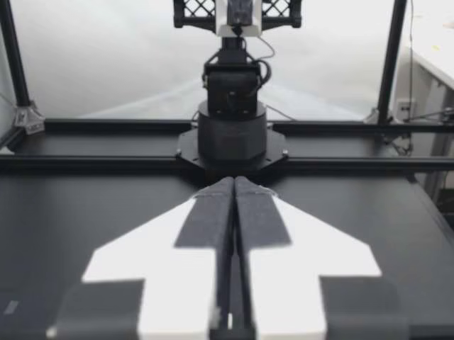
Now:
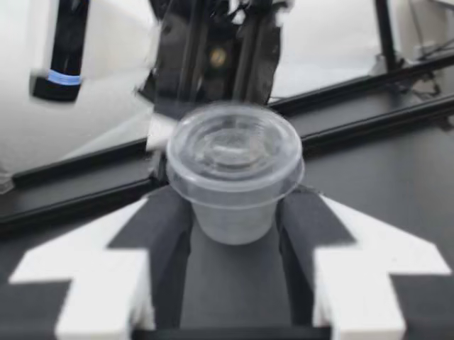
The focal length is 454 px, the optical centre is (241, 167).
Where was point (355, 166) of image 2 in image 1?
[338, 192]
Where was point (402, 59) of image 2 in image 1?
[391, 117]
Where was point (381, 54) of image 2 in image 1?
[376, 108]
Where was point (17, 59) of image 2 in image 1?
[72, 20]
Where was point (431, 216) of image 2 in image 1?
[387, 242]
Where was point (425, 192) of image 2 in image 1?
[386, 224]
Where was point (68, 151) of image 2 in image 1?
[89, 110]
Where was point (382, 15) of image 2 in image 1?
[386, 78]
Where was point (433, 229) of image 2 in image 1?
[386, 252]
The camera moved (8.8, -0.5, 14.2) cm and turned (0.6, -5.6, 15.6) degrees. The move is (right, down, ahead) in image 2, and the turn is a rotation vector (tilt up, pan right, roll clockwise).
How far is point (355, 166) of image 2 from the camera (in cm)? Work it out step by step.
Match in image 1: (338, 192)
Lens distortion: small
With the camera's turn undone = (338, 192) rotated by (-0.6, 5.6, -15.6) degrees = (389, 164)
Disparity in x = 389 - 355 = 34 px
Pixels from centre = 389 - 241 = 148 px
Depth = (focal length * move right - pixels from centre * move ahead) / disparity = (454 * 8.8 - 148 * 14.2) / 34 = (3995.2 - 2101.6) / 34 = 1893.6 / 34 = 55.7 cm
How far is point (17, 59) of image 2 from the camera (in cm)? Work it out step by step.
Match in image 1: (72, 20)
Lens distortion: small
With the camera's turn undone = (72, 20) rotated by (-0.6, 5.6, -15.6) degrees = (90, 73)
Disparity in x = 90 - 17 = 73 px
Pixels from centre = 90 - 241 = -151 px
Depth = (focal length * move right - pixels from centre * move ahead) / disparity = (454 * 8.8 - (-151) * 14.2) / 73 = (3995.2 - (-2144.2)) / 73 = 6139.4 / 73 = 84.1 cm
